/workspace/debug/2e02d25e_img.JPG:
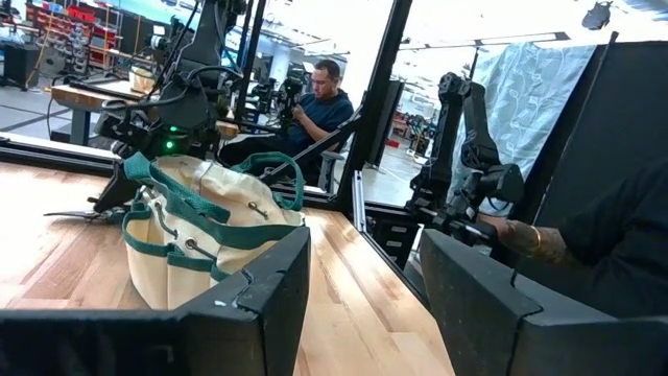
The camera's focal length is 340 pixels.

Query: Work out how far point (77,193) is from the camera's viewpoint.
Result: It's about 0.54 metres away.
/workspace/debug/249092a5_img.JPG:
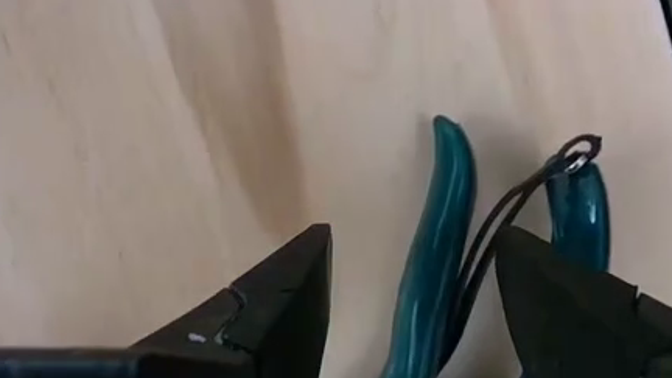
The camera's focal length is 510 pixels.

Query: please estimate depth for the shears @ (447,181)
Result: I'd say 0.11 metres.
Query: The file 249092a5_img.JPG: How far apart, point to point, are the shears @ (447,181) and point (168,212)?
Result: About 0.06 metres apart.
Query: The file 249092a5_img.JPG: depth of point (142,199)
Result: Its depth is about 0.12 metres.
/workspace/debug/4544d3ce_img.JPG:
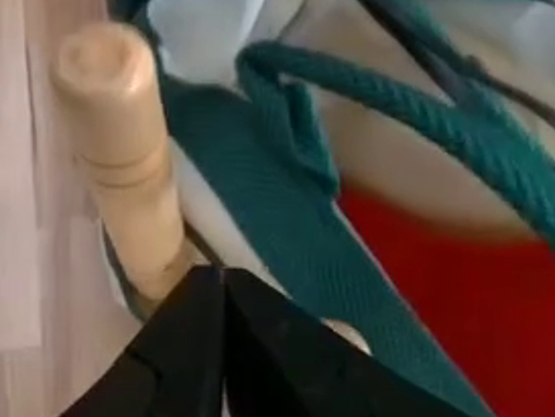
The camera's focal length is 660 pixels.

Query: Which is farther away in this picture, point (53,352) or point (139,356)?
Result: Looks like point (53,352).
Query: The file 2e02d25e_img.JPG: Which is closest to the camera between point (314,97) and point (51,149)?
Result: The nearer one is point (51,149).
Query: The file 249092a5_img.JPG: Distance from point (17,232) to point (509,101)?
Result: Just about 0.12 metres.
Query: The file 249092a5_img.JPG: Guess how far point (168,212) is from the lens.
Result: Its depth is about 0.12 metres.
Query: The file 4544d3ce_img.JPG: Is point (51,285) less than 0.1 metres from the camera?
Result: Nope
